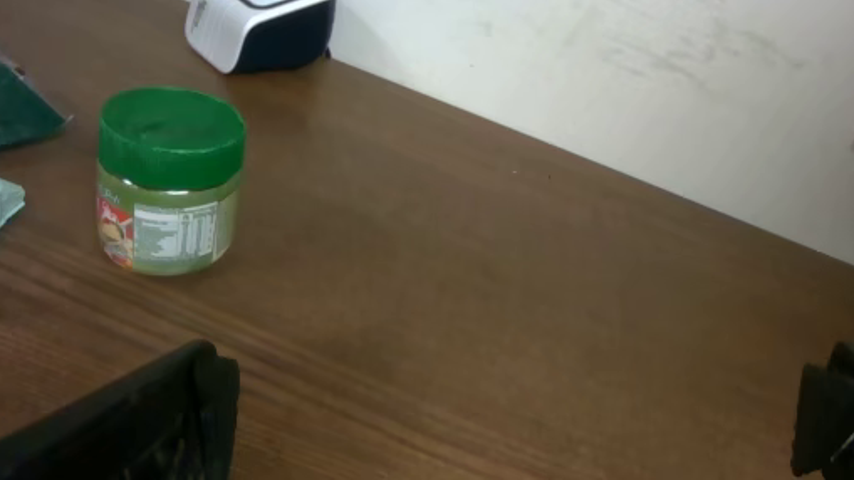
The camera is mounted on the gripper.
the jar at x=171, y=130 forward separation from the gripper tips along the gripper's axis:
0.179 meters
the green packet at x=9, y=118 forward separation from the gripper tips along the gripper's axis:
0.257 meters
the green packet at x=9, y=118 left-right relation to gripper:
left
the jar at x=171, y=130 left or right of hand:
left
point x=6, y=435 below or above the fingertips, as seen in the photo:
below
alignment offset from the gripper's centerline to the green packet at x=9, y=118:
left 0.312 meters; down 0.039 meters
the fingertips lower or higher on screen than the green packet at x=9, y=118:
lower
